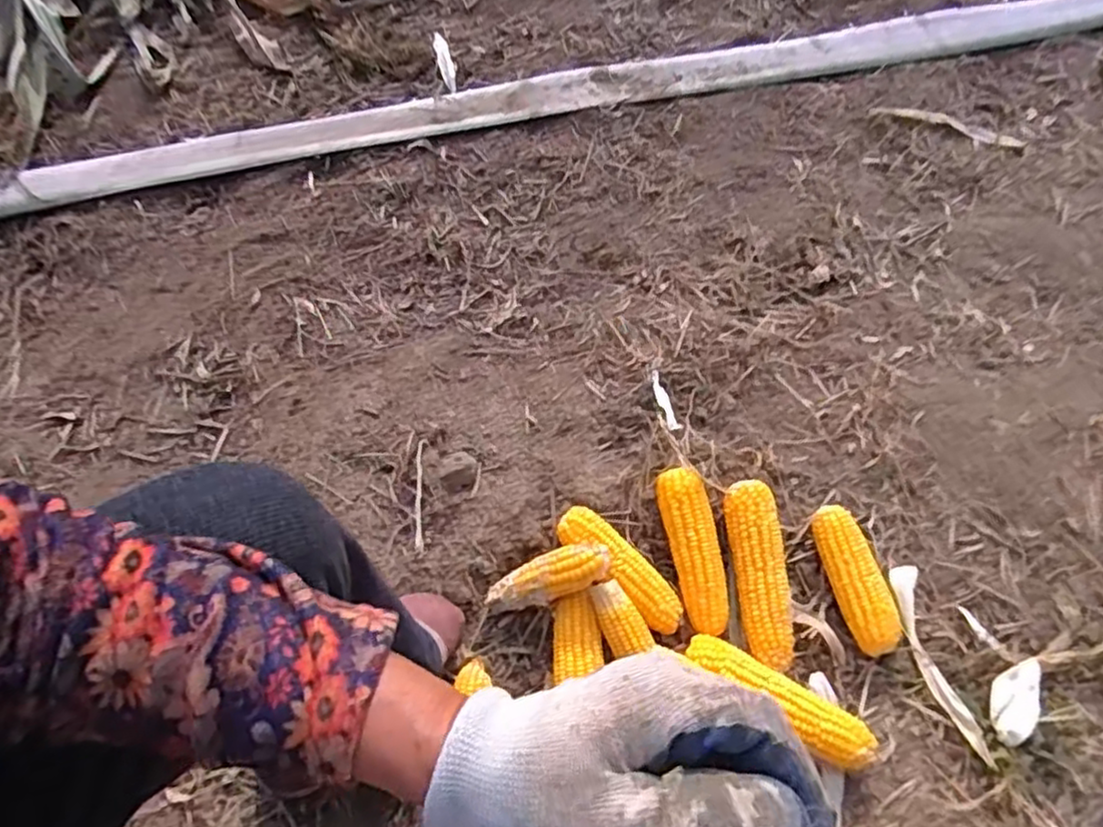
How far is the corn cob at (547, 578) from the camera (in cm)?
72.8
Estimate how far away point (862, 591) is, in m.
0.720
